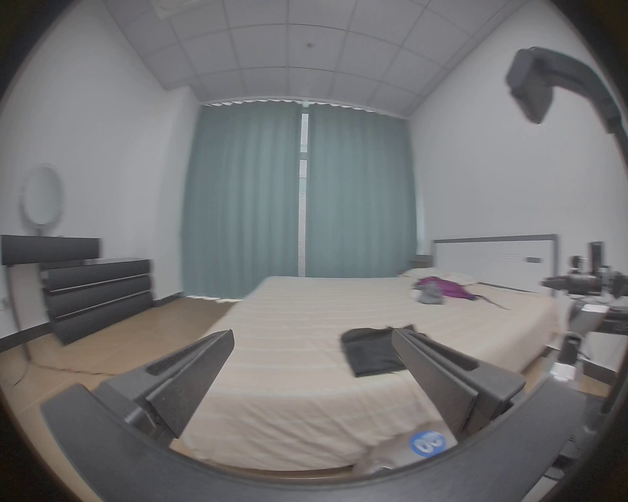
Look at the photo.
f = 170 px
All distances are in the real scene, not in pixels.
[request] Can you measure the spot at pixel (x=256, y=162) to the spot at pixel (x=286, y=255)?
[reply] 4.1 feet
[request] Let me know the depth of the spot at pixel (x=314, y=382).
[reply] 1.1 feet
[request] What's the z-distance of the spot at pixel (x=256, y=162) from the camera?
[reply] 6.5 feet
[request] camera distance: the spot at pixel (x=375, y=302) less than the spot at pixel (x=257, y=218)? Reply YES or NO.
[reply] YES
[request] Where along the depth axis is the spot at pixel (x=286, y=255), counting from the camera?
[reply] 6.7 feet
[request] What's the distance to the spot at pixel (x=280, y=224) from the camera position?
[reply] 6.7 feet
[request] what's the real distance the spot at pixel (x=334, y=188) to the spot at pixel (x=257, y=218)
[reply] 3.3 feet
